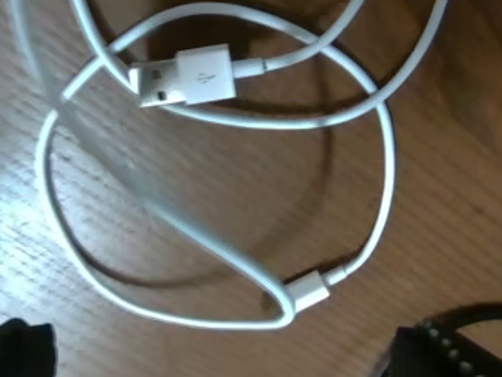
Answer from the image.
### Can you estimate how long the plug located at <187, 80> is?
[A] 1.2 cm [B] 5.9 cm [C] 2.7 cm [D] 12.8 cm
[C]

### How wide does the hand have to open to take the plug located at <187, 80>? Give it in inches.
0.5 in

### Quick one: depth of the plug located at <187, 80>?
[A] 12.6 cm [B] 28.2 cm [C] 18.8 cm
[A]

